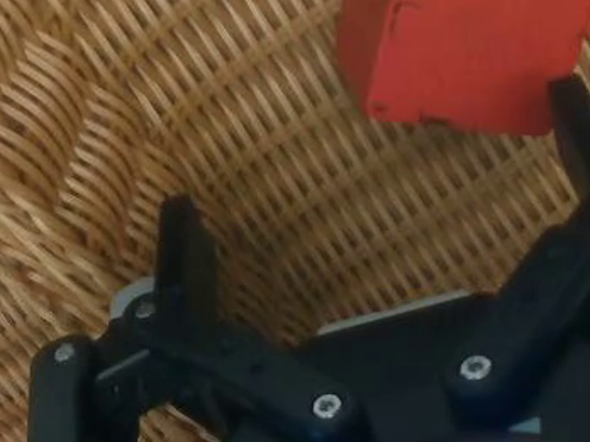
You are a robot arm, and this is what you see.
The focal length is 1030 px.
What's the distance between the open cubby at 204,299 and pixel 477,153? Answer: I can't find the open cubby in this picture.
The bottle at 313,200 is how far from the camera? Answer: I don't see any bottle in this image.
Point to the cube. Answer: 472,5
